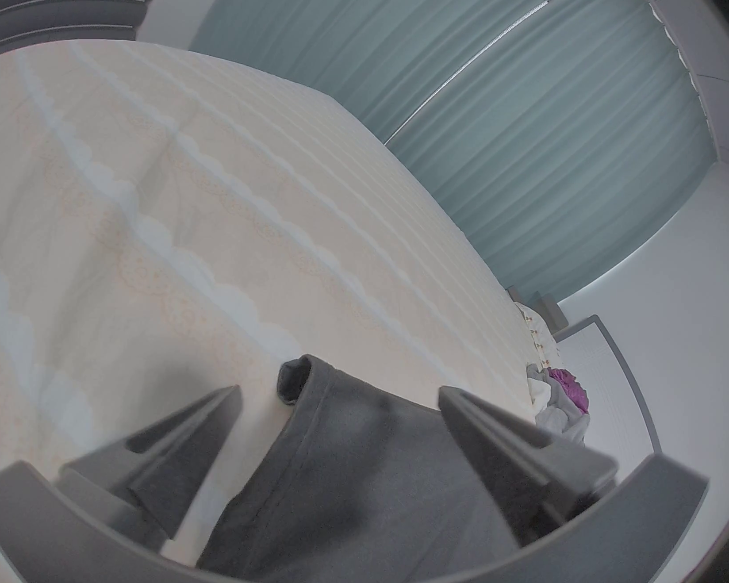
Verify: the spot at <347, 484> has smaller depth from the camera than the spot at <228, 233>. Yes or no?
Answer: yes
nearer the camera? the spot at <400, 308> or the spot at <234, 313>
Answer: In the comparison between the spot at <400, 308> and the spot at <234, 313>, the closer to the camera is the spot at <234, 313>.
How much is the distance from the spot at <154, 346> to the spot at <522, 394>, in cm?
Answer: The estimated distance from the spot at <522, 394> to the spot at <154, 346> is 57.1 cm.
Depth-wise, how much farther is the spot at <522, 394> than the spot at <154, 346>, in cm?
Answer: The camera's distance to the spot at <522, 394> is greater than its distance to the spot at <154, 346> by 34.7 cm.
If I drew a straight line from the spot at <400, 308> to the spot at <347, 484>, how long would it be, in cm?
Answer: Taking depth into account, the spot at <400, 308> and the spot at <347, 484> are 15.4 cm apart.
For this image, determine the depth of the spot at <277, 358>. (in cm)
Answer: From the viewpoint of this photo, the spot at <277, 358> is 10.3 cm away.
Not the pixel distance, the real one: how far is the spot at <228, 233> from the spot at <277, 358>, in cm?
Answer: The straight-line distance between the spot at <228, 233> and the spot at <277, 358> is 7.7 cm.
